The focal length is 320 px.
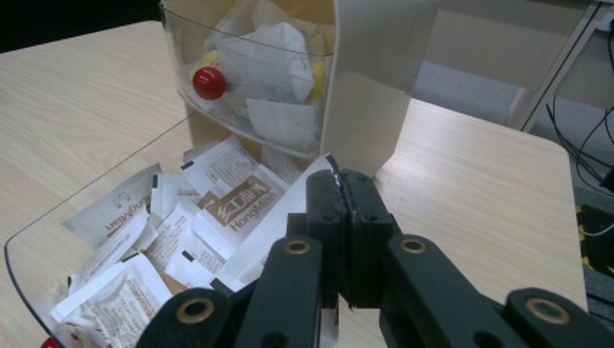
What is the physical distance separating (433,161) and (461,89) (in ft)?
5.624

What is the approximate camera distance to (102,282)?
6.72 inches

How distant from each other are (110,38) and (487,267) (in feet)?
2.192

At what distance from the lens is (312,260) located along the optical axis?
66 millimetres

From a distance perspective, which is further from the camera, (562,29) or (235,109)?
(562,29)

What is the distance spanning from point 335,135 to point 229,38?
7.5 centimetres

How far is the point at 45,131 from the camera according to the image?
34.9 centimetres

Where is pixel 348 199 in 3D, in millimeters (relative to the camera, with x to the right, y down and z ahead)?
(12, 7, 91)

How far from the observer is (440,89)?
5.923 ft

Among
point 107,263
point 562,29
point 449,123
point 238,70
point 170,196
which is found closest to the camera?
point 238,70

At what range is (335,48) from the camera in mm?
137

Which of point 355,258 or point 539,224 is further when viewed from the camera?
point 539,224

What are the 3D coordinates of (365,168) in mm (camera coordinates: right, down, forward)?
(49, -4, 262)

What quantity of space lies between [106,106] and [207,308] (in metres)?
0.427

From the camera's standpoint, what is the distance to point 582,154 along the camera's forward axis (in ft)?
5.138

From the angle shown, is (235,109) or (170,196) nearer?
(235,109)

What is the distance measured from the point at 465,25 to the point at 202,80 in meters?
1.392

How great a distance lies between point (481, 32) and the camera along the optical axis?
1236 mm

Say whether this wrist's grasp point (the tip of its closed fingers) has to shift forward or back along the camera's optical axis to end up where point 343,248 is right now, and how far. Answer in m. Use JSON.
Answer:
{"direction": "back", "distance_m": 0.028}

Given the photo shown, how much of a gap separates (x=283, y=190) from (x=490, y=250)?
19.0cm

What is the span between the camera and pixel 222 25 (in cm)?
21.9

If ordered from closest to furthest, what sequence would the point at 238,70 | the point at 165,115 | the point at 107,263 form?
the point at 238,70 → the point at 107,263 → the point at 165,115

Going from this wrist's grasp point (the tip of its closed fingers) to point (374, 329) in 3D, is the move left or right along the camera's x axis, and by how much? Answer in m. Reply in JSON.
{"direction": "right", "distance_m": 0.037}

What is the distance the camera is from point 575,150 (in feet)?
5.173

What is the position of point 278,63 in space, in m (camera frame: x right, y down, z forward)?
(-0.013, -0.053, 0.150)

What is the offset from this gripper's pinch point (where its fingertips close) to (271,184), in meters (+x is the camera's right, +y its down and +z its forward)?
(-0.033, 0.001, 0.107)

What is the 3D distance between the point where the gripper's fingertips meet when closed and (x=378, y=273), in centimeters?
4.0
